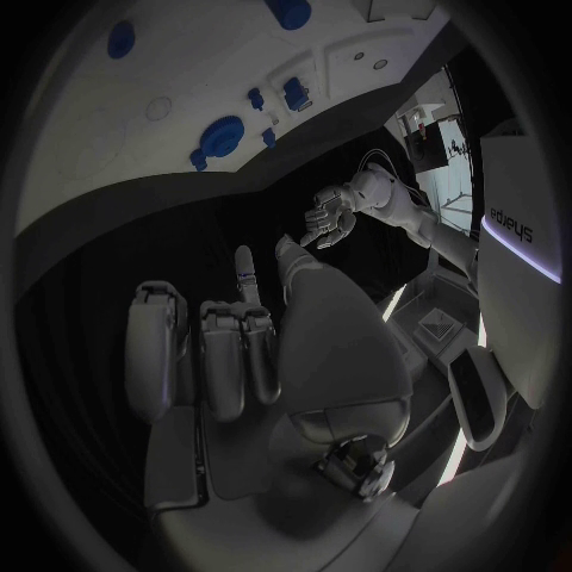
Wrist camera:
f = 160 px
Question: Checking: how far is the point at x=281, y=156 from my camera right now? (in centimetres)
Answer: 41.7 cm

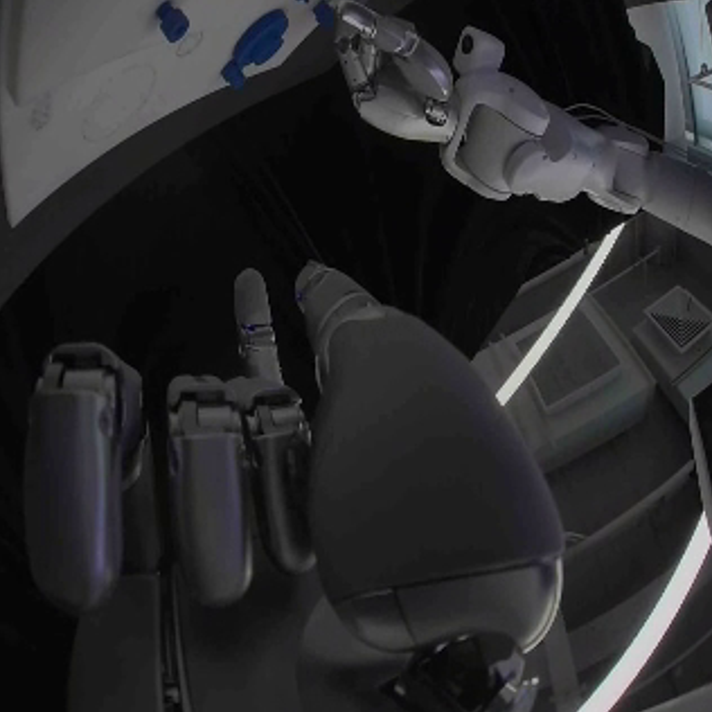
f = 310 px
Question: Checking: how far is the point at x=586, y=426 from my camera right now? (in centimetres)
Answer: 179.0 cm

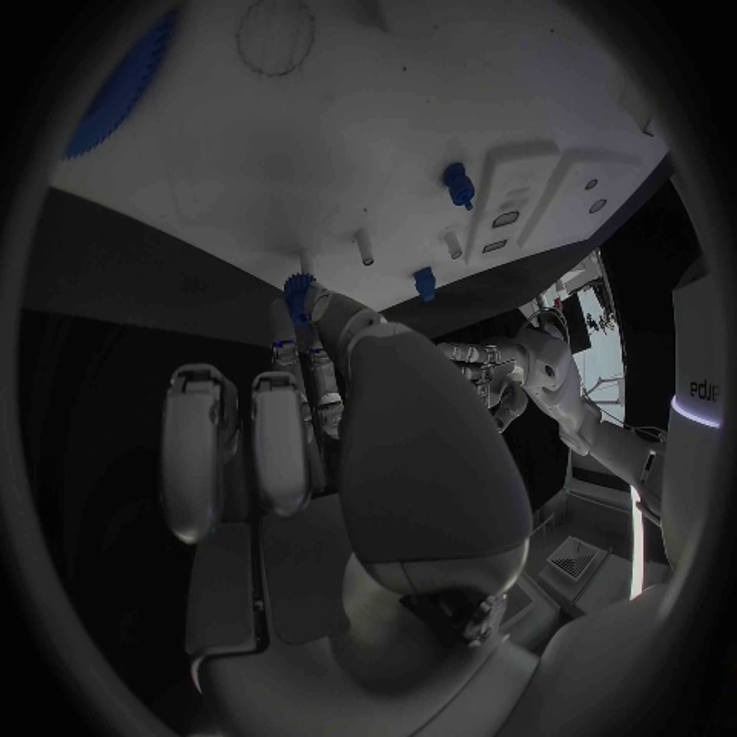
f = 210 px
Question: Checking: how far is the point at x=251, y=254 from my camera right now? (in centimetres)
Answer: 10.6 cm

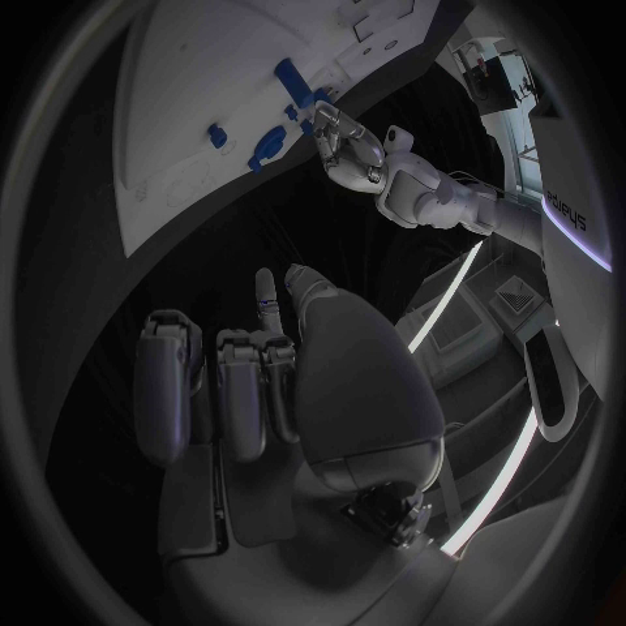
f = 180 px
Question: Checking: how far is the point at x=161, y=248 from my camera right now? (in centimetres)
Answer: 21.8 cm

